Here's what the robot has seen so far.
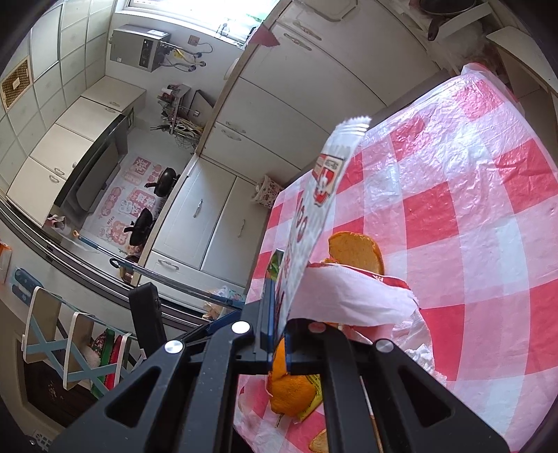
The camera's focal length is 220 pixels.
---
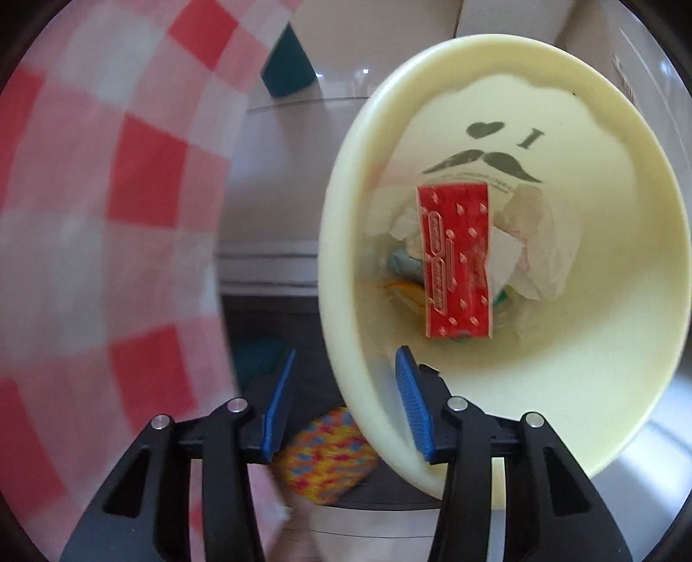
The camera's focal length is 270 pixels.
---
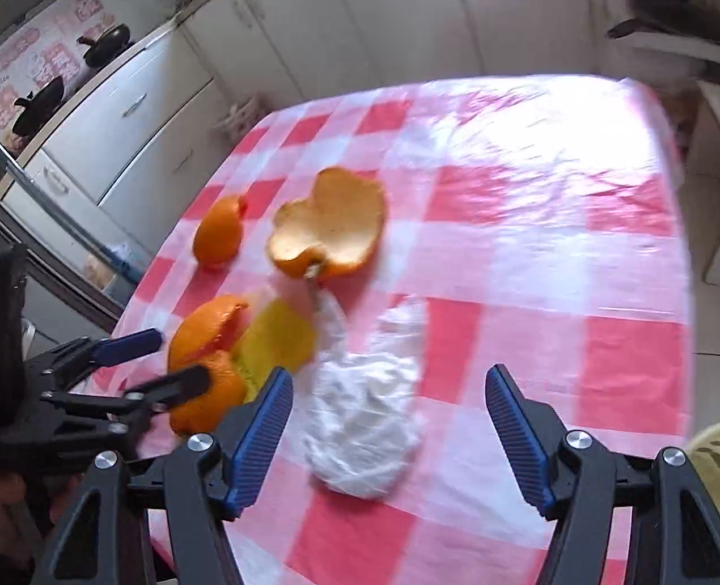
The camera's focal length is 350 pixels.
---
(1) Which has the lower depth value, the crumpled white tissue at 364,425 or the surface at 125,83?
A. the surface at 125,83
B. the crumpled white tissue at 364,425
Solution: B
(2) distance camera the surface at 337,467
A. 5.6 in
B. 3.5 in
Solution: A
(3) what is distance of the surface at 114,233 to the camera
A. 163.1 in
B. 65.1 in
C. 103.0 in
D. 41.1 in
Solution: D
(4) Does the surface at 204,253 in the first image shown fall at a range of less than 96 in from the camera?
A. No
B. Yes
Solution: B
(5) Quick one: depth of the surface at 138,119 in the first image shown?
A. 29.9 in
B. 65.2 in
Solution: B
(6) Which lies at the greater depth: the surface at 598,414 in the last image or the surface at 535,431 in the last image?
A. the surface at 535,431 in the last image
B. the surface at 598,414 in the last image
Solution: B
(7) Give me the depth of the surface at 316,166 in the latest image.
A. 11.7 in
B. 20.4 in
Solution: A
